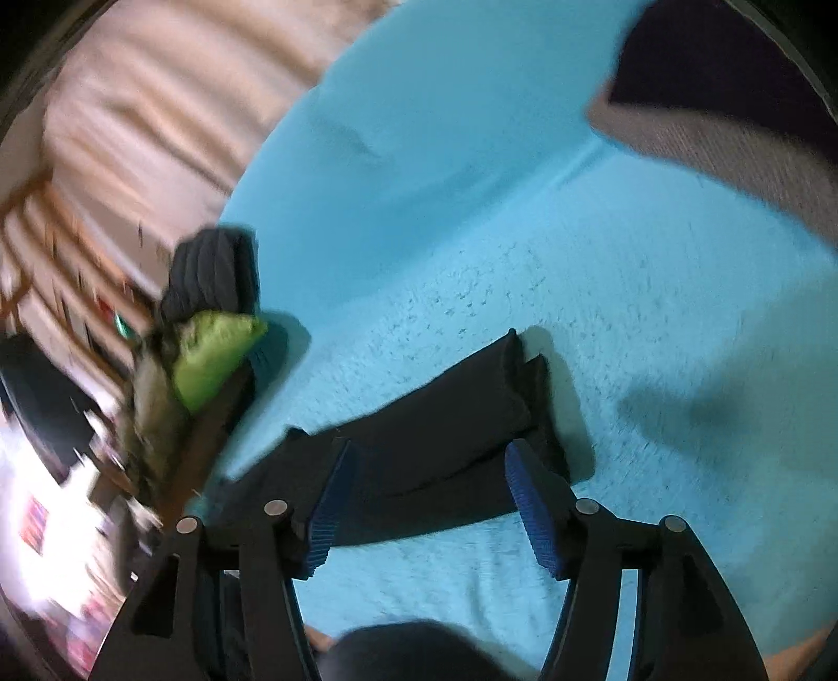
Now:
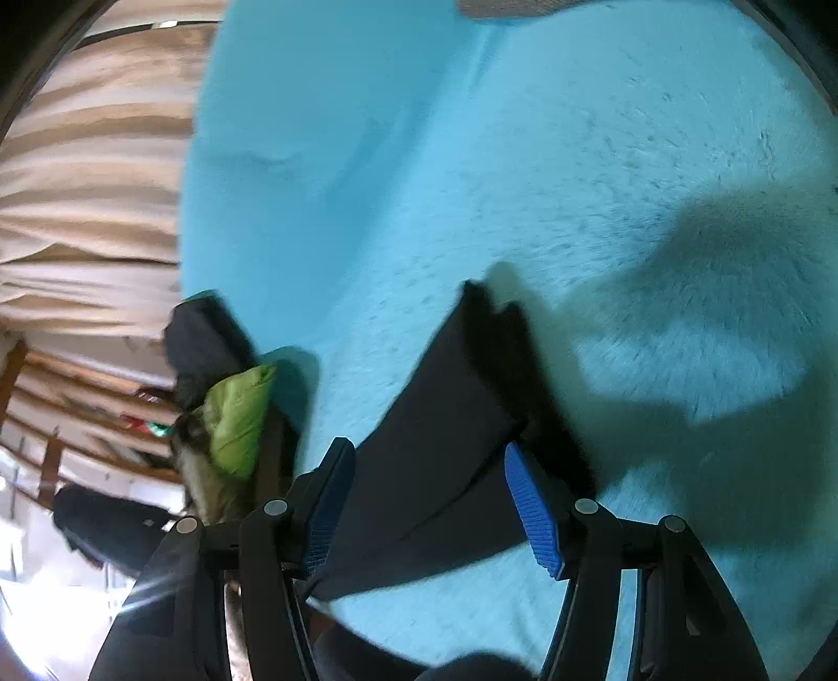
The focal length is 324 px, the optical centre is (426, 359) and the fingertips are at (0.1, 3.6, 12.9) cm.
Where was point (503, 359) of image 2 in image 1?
[525, 387]
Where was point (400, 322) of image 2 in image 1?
[425, 338]
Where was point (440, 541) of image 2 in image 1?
[417, 508]
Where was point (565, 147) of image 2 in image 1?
[617, 271]
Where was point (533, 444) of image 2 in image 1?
[537, 447]
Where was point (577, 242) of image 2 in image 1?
[602, 335]
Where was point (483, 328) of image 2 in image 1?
[516, 365]
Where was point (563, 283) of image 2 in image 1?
[583, 356]
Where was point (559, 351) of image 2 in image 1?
[567, 396]
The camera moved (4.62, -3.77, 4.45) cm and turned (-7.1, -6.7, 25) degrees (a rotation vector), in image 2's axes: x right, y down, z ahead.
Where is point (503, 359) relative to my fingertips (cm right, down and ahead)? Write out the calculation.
Match in image 1: (525, 387)
Lens distortion: small
With the camera's turn undone = (525, 387) rotated by (7.1, 6.7, -25) degrees = (562, 293)
Shift in y = 293 − 359 = -66 px
Pixels from centre = 293 − 359 = -66 px
Depth = (focal length × move down − pixels from centre × move ahead) ÷ shift = (324 × (-3.77) − (-66) × 4.45) ÷ (-66) = (-1221.48 − (-293.7)) ÷ (-66) = -927.78 ÷ (-66) = 14.1 cm
Right of the camera = (x − centre x) × depth ÷ focal length = (503 − 426) × 14.1 ÷ 324 = 3.4 cm
Down from the camera = (y − centre y) × depth ÷ focal length = (359 − 359) × 14.1 ÷ 324 = 0.0 cm
From the fingertips = (right, down, depth) − fingertips = (3.4, 0.0, 14.1) − (0.1, 3.6, 12.9) = (3.3, -3.6, 1.2) cm
Would closing now pinch that exact spot? no
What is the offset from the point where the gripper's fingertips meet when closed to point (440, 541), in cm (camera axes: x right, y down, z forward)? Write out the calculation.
Match in image 1: (417, 508)
Lens distortion: too large to triangulate
Depth ≈ 16.3 cm
Right of the camera ≈ 0.8 cm
Down from the camera ≈ 10.3 cm
From the fingertips = (right, down, depth) − fingertips = (0.8, 10.3, 16.3) − (0.1, 3.6, 12.9) = (0.7, 6.7, 3.4) cm
Would closing now pinch that exact spot? no
